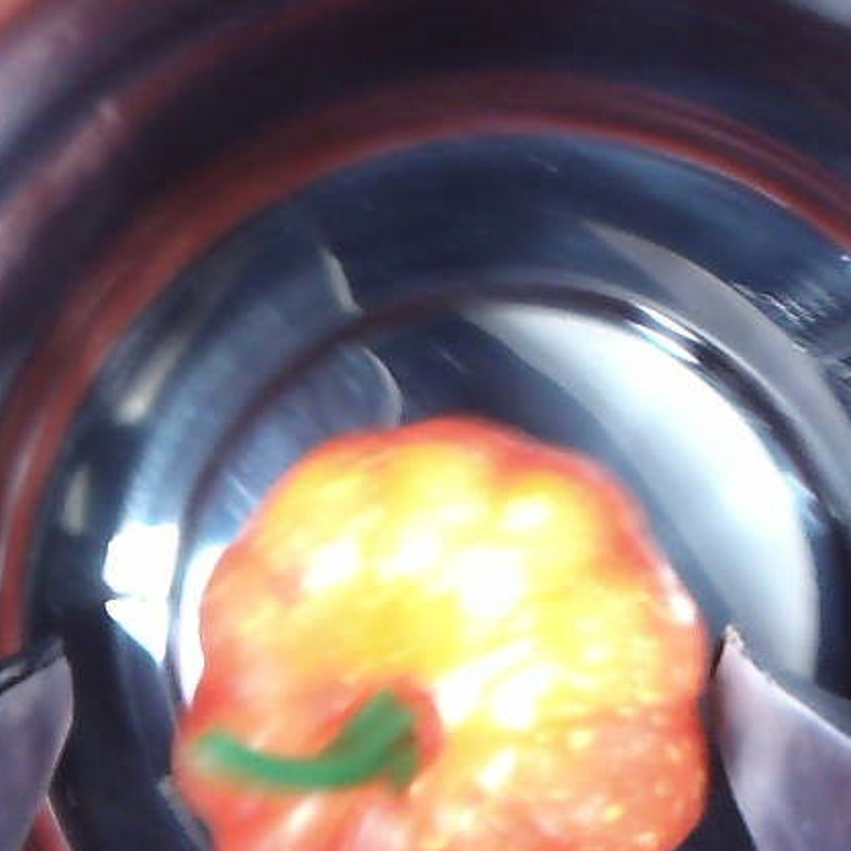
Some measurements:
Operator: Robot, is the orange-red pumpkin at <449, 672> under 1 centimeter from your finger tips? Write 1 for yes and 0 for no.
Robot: 0
